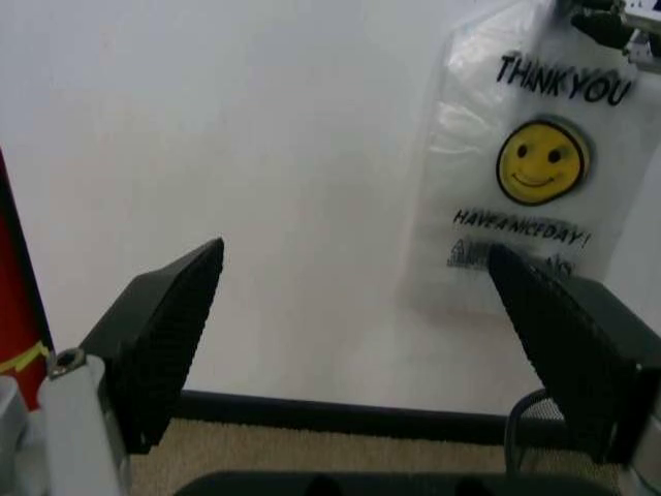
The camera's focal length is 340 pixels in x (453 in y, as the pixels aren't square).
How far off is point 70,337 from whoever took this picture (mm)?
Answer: 601 mm
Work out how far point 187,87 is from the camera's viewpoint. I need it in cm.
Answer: 45.8 cm
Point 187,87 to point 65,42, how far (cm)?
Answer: 16.3 cm
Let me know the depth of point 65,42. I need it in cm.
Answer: 44.4 cm
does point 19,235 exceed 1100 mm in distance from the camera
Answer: no
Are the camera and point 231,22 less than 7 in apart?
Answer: no
